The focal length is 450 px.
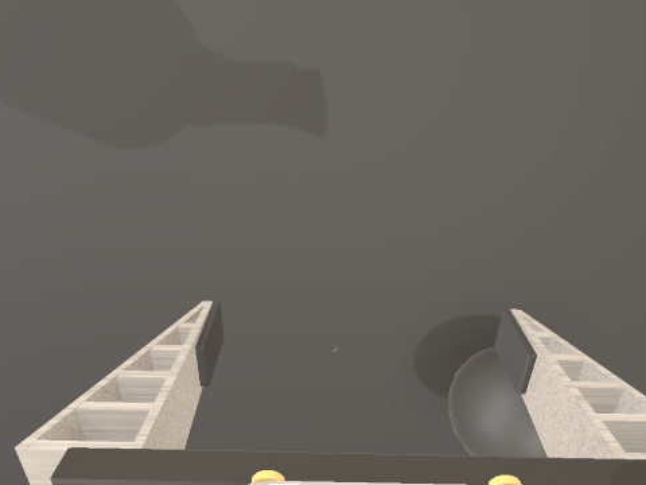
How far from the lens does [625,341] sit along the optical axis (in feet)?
0.877

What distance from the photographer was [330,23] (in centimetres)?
18.9

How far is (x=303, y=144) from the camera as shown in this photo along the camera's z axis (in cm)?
21.3

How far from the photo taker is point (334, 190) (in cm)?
22.4

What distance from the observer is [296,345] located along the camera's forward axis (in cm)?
27.0

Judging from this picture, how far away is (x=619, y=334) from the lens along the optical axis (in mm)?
265

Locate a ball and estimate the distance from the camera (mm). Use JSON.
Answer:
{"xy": [490, 410], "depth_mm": 222}

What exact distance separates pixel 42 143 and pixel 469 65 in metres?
0.197

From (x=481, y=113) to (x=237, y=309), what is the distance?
0.533ft

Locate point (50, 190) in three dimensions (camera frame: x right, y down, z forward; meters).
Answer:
(-0.133, -0.025, 0.225)

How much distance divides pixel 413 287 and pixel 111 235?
0.533 ft

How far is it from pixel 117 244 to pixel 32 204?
0.043 m

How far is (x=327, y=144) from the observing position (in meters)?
0.213

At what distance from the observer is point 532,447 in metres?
0.214

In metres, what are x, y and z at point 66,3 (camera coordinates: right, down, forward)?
(-0.104, -0.097, 0.186)
